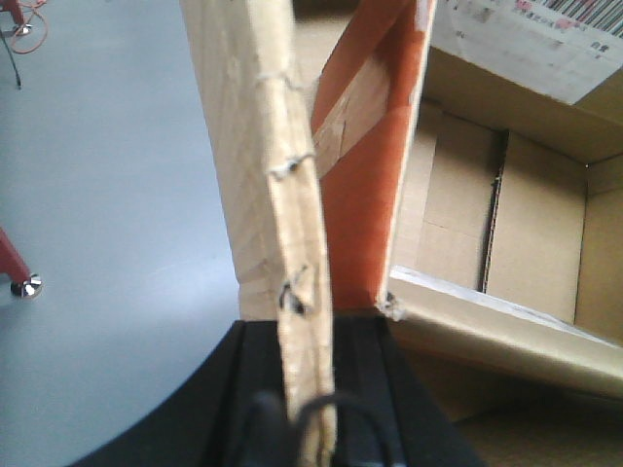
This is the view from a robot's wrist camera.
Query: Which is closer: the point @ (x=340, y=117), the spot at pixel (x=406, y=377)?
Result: The spot at pixel (x=406, y=377) is closer.
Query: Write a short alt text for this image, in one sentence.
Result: A close-up of a tan and orange-red object held above a grey floor beside an open cardboard box.
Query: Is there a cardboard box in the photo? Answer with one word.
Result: Yes
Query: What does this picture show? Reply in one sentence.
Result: A wrist or gripper camera looks down on a tan and orange-red item in front of dark gripper parts, with an open cardboard box on the right and a smooth grey floor on the left.
